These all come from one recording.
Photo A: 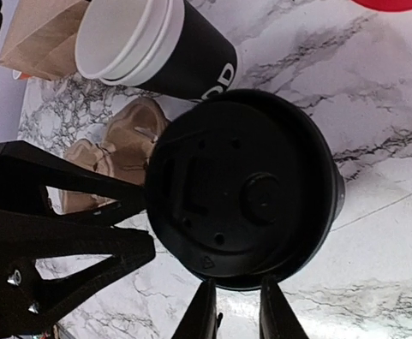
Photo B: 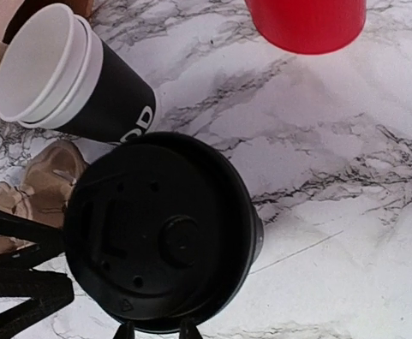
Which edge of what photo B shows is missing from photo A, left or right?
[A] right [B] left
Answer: A
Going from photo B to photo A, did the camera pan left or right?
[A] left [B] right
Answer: A
